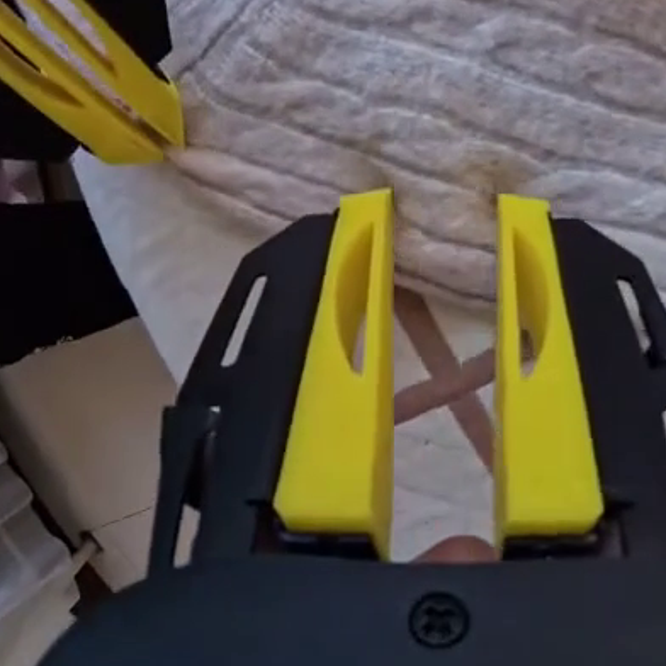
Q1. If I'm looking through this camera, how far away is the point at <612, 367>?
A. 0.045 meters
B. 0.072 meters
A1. B.

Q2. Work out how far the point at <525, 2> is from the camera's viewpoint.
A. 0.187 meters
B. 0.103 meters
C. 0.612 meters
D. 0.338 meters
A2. B.

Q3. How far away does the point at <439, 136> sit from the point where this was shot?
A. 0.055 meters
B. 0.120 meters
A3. B.

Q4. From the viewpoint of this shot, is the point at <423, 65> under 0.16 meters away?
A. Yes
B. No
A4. A.

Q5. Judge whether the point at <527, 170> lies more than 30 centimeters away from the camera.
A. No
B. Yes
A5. A.

